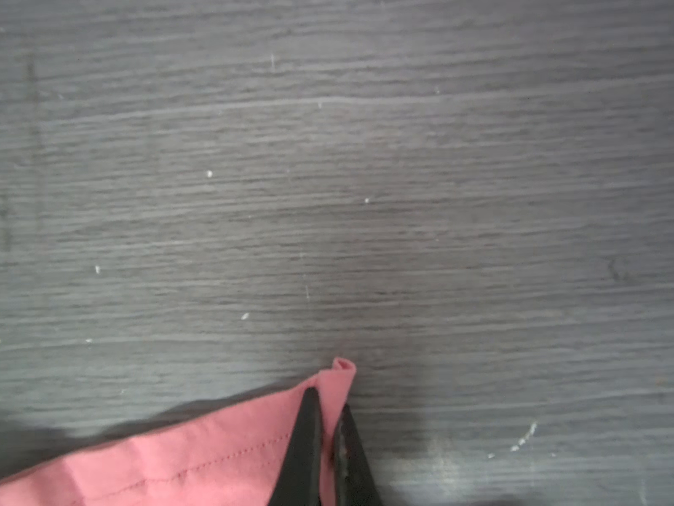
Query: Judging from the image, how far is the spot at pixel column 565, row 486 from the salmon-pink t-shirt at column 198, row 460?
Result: approximately 12.3 centimetres
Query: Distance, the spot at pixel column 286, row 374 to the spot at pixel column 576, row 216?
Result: approximately 10.8 centimetres
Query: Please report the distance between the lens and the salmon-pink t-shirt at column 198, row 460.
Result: approximately 9.4 centimetres
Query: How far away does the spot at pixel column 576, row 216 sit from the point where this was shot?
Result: approximately 9.1 centimetres
